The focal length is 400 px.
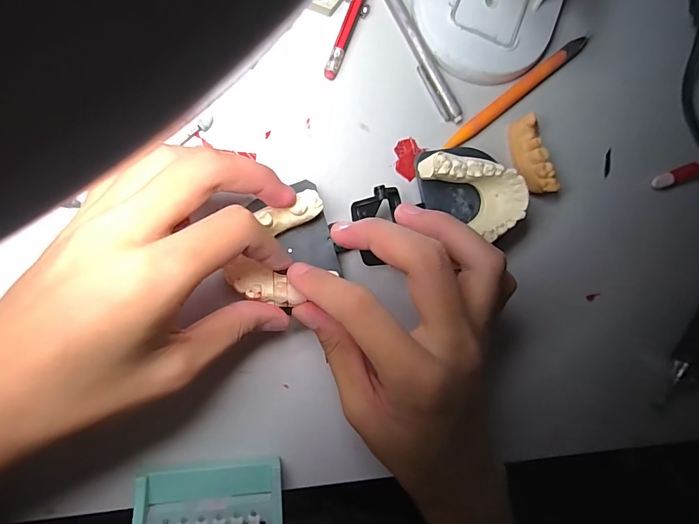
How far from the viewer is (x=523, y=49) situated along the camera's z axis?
0.264 m

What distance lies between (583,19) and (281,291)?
28.2 cm

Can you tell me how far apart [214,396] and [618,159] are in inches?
12.14

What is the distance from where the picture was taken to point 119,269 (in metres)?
0.136

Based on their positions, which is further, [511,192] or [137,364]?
[511,192]

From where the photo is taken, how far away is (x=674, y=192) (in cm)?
30.2

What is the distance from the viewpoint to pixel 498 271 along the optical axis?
0.187m

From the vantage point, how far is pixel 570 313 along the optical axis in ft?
0.923

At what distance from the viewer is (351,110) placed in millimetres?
250

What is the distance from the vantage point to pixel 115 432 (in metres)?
0.229

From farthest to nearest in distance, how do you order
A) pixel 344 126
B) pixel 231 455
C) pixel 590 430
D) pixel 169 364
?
pixel 590 430
pixel 344 126
pixel 231 455
pixel 169 364

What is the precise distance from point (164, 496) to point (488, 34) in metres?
0.332

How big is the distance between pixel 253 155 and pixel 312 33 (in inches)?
3.35

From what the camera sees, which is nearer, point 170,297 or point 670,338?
point 170,297

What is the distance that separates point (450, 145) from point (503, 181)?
0.042 meters

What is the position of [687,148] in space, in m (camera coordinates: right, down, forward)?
(0.236, -0.080, 0.301)

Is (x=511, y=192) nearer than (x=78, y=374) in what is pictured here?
No

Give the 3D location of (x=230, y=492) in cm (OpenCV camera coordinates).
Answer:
(-6.7, 12.8, 21.6)

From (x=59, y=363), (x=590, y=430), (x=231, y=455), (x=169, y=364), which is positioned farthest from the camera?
(x=590, y=430)

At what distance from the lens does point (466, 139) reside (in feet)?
0.866

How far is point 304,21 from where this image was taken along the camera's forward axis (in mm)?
243

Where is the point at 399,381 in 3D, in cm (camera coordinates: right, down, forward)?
(2.0, 5.0, 17.0)

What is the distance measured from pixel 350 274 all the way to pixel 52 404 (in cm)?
15.9
